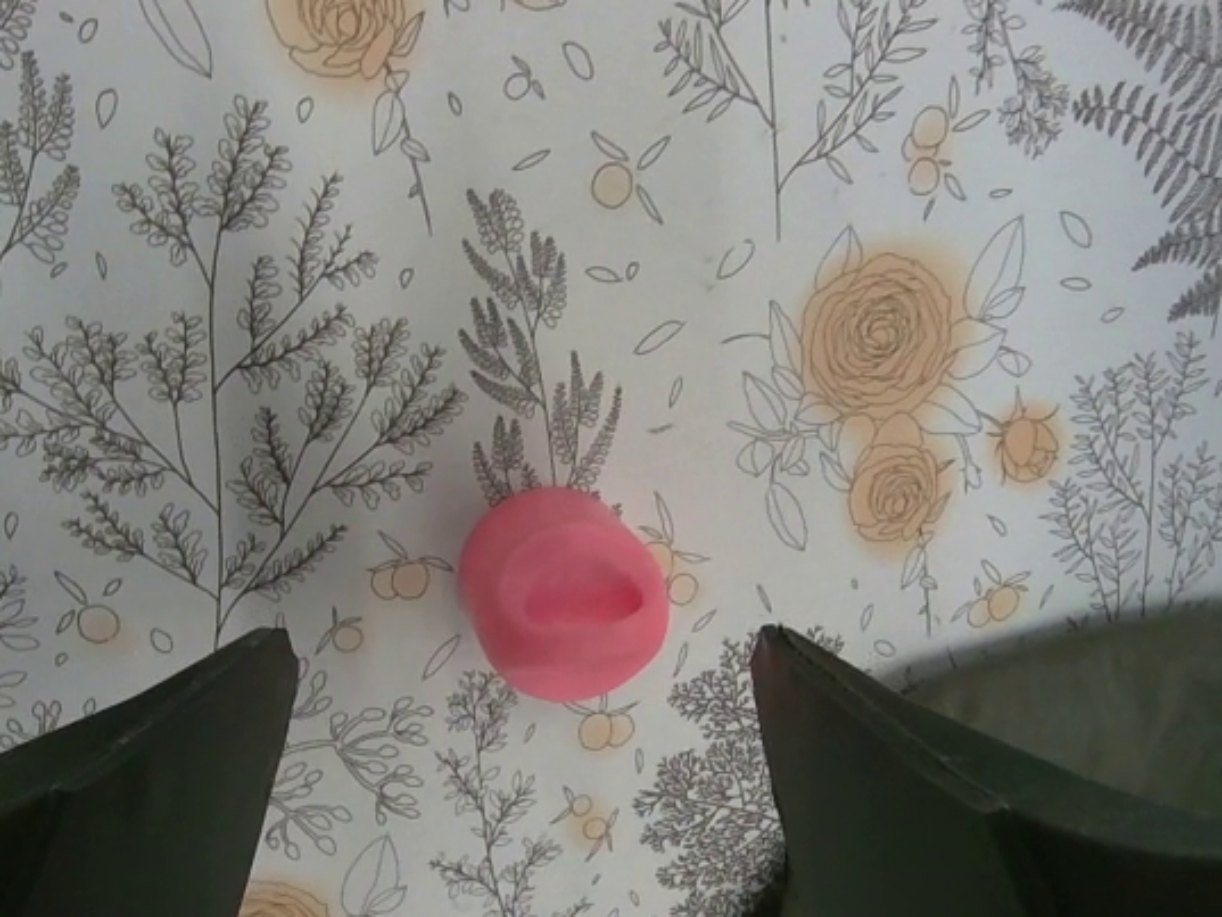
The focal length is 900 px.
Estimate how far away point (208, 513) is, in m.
0.195
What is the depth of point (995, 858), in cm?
6.6
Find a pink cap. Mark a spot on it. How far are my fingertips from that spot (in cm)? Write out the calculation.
Where the fingertips would meet: at (518, 630), depth ~ 14.9 cm
Pink cap: at (563, 590), depth ~ 18.4 cm
Forward = object depth - fingertip depth = 18.4 - 14.9 = 3.5 cm
Right of the fingertips ~ 0.9 cm
Down from the fingertips ~ -0.4 cm
Distance = sqrt(forward**2 + right**2 + down**2) = sqrt(3.5**2 + 0.9**2 + (-0.4)**2) = 3.6 cm
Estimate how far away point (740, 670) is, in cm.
23.8
